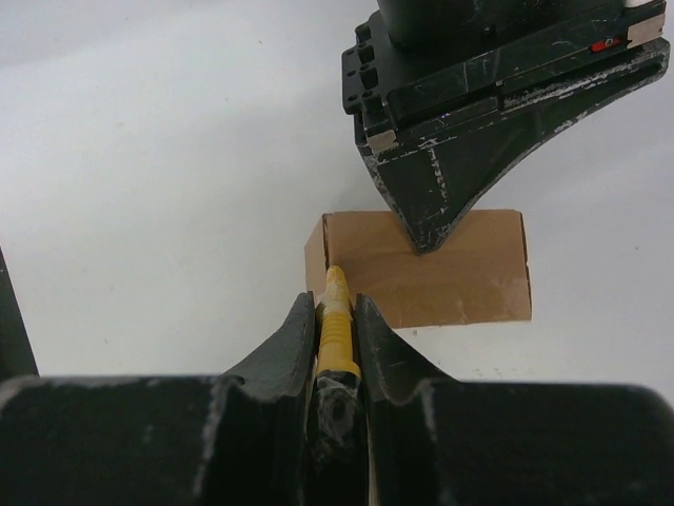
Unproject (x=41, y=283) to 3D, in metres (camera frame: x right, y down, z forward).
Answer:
(-0.201, 0.018, 0.273)

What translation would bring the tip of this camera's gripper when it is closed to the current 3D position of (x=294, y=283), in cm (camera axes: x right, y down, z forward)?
(-3.3, 0.3, 15.1)

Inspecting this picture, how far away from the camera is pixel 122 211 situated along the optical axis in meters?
0.288

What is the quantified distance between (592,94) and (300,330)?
119mm

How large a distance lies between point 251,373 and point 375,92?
0.093 meters

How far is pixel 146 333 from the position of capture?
0.279 metres

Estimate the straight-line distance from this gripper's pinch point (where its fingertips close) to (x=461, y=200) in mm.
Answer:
71

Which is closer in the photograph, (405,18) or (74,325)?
(405,18)

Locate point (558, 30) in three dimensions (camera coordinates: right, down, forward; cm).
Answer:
(6.2, -6.4, 11.6)

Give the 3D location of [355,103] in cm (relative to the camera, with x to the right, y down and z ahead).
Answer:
(0.4, -4.8, 13.1)

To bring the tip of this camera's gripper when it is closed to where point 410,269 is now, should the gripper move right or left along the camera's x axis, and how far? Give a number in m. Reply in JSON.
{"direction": "right", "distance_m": 0.036}

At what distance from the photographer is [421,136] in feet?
0.464

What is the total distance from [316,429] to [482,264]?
0.161 metres

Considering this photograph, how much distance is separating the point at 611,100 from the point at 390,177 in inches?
3.04

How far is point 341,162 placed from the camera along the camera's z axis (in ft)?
1.049

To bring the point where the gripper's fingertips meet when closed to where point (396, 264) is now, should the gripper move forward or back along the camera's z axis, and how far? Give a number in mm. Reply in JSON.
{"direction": "forward", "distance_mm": 59}

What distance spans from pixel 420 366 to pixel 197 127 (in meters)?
0.281

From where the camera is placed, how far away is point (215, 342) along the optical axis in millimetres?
286

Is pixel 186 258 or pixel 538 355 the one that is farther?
pixel 538 355

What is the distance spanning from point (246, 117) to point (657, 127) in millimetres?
368

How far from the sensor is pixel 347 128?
1.064 ft

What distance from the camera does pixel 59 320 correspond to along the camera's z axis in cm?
27.1

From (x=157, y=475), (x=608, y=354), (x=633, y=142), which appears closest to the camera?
(x=157, y=475)

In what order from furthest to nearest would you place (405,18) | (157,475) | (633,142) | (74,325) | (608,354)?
1. (633,142)
2. (608,354)
3. (74,325)
4. (405,18)
5. (157,475)

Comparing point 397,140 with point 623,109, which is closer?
point 397,140

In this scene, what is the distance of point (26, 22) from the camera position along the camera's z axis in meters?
0.295

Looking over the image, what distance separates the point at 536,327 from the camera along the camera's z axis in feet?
1.069
